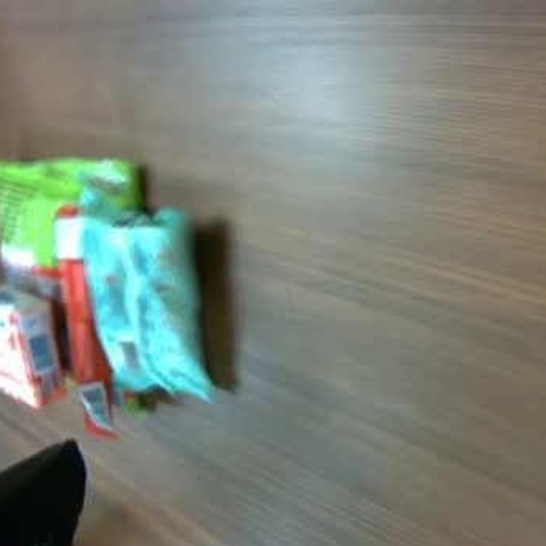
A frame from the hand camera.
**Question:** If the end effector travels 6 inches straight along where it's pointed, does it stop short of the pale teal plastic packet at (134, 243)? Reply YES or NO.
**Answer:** YES

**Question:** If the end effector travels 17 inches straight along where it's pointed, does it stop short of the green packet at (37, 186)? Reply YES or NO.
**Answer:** NO

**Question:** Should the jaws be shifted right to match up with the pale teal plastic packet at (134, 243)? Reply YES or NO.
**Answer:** NO

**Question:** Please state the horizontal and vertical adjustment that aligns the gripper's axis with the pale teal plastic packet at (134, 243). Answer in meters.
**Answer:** left by 0.106 meters and down by 0.023 meters

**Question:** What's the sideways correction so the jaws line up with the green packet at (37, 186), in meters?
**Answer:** left by 0.195 meters

